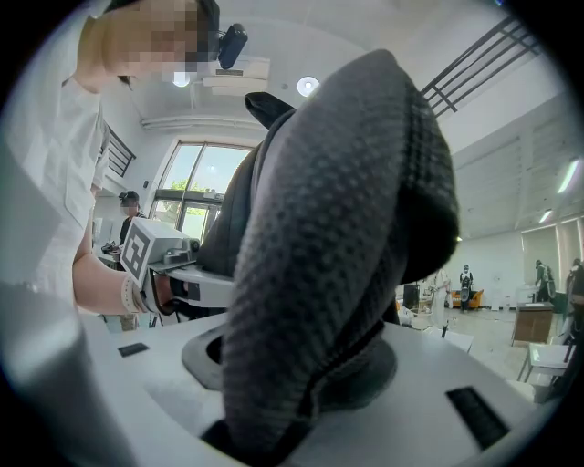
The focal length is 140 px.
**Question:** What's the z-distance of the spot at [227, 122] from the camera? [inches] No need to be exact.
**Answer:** 116 inches.

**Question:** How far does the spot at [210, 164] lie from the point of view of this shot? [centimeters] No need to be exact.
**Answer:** 333 centimeters.

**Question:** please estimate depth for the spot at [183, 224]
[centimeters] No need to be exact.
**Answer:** 293 centimeters.

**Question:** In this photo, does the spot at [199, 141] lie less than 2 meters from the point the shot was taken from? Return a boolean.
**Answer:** False

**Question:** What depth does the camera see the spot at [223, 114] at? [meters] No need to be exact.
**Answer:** 2.64 meters.

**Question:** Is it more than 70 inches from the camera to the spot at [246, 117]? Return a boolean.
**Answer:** True

